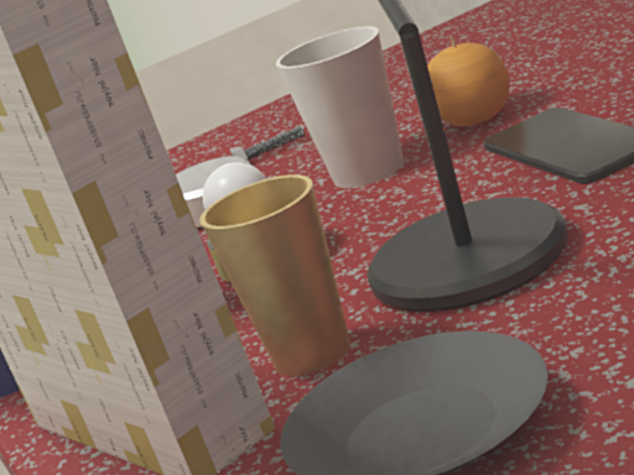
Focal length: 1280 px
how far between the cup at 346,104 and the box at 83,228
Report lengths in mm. 420
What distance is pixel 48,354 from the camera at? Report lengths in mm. 772
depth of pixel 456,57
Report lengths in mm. 1087
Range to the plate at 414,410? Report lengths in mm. 701
